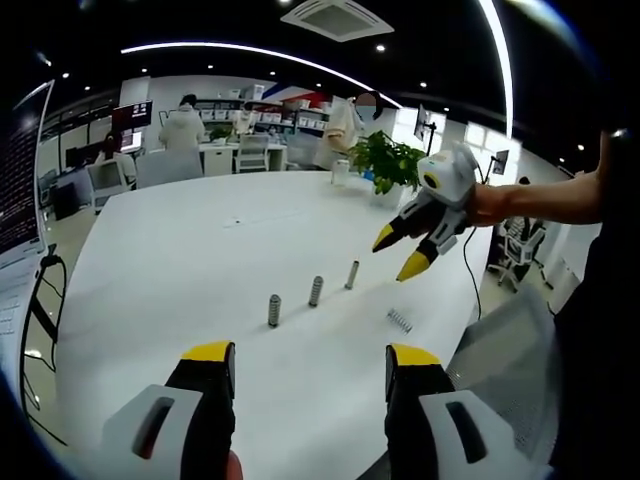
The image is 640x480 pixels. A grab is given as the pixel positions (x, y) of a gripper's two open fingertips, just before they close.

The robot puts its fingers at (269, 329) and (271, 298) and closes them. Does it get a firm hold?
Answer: Yes

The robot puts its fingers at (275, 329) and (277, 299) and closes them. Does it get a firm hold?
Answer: Yes

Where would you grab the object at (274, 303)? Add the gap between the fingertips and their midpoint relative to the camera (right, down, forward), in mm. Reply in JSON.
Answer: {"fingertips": [[259, 314], [288, 314]], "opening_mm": 40, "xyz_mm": [-56, 89, 280]}

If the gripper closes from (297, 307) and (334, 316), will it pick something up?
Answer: No

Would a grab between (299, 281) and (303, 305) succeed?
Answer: No

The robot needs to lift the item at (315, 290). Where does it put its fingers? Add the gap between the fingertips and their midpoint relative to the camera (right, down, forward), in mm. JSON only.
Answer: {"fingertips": [[300, 297], [329, 289]], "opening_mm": 55, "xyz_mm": [1, 69, 329]}

